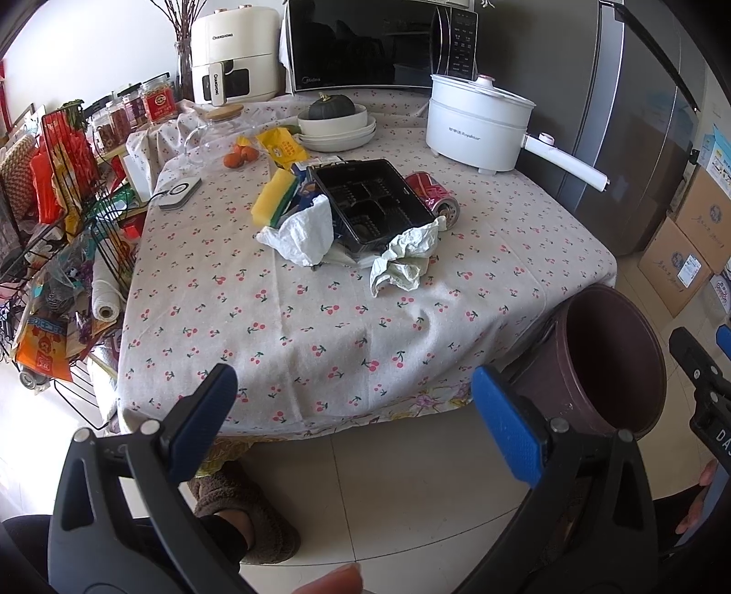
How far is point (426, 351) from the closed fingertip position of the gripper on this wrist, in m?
0.149

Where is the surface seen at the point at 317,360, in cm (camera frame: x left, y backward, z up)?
(3.2, -24.5, -6.5)

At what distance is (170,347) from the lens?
0.243m

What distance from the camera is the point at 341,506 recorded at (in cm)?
38.8

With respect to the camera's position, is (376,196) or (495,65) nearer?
(376,196)

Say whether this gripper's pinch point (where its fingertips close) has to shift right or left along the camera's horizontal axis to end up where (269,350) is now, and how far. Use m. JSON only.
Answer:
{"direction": "left", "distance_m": 0.076}

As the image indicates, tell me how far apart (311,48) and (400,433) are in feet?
2.663

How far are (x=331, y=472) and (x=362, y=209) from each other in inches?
17.44

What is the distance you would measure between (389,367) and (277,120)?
609 millimetres

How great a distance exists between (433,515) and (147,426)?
1.710 ft

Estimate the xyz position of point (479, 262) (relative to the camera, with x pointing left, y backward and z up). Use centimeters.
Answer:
(-14.8, -30.6, 2.9)

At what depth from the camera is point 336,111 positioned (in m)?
0.489

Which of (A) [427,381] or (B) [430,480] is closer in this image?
(A) [427,381]

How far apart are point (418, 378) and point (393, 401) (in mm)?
42

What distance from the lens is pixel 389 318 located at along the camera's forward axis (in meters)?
0.262

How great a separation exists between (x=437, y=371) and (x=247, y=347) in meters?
0.190

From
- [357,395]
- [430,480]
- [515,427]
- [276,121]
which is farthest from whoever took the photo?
[276,121]

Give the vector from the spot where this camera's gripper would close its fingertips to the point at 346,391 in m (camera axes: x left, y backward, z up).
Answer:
(0.007, -0.136, -0.068)

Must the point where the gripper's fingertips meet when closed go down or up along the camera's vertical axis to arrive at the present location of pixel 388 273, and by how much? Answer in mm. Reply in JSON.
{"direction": "up", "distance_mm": 49}

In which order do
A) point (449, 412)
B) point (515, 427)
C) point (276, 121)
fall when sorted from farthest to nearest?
point (276, 121)
point (449, 412)
point (515, 427)

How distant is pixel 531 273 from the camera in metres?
0.296

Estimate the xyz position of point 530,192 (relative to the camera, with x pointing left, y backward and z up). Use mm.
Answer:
(-357, -464, 194)

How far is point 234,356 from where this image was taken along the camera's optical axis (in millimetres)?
240

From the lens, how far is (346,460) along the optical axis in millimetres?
445

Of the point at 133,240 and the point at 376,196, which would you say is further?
the point at 133,240

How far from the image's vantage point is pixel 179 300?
11.19 inches

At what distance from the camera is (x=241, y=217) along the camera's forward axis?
0.387 metres
